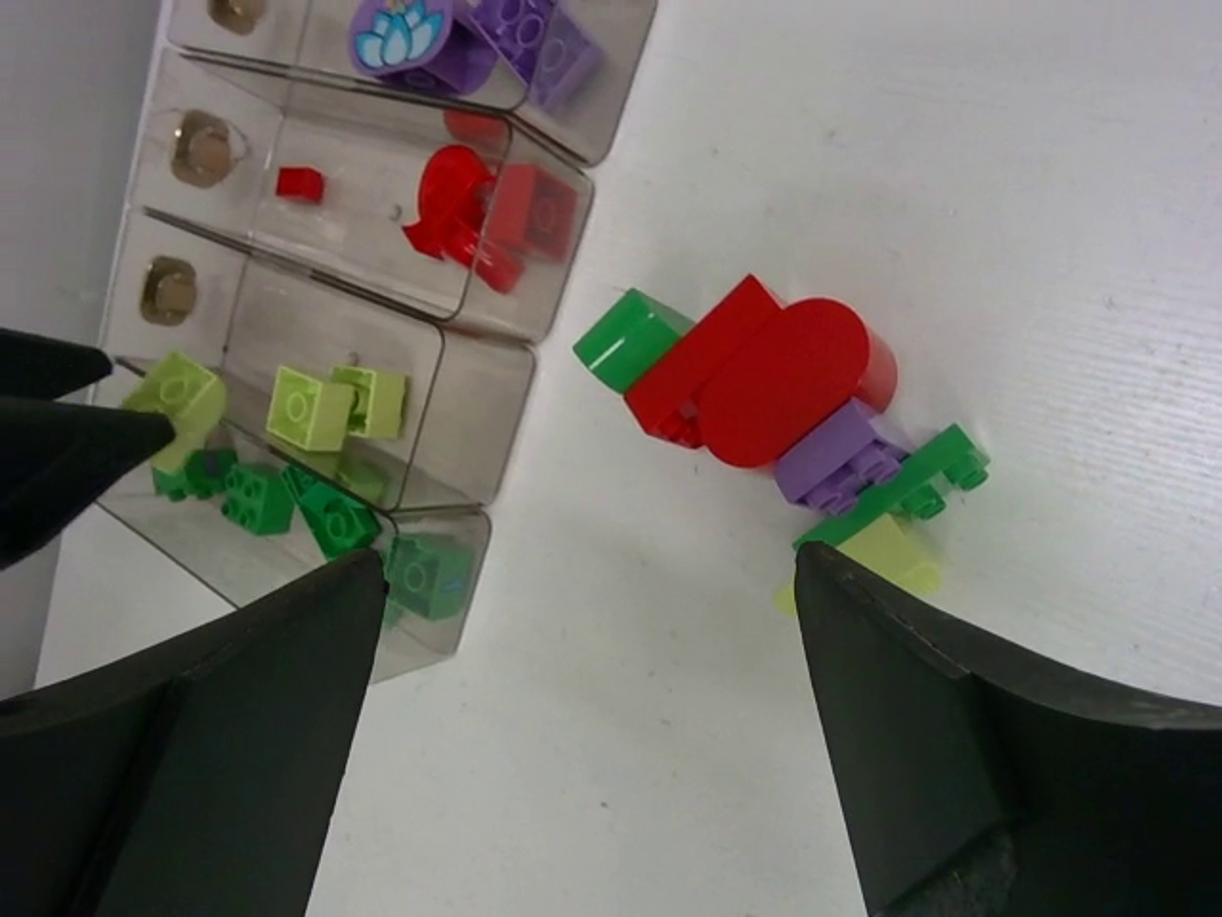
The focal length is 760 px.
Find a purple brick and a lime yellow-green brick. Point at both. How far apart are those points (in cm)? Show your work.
Purple brick: at (850, 453), depth ≈ 20.9 cm
Lime yellow-green brick: at (180, 390), depth ≈ 32.7 cm
Offset across the image ≈ 25.7 cm
Depth offset = 32.7 - 20.9 = 11.8 cm
Total distance = √(offset across the image² + depth offset²) = √(25.7² + 11.8²) = 28.3 cm
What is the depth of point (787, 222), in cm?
28.0
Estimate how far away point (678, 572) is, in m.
0.30
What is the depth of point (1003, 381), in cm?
24.4
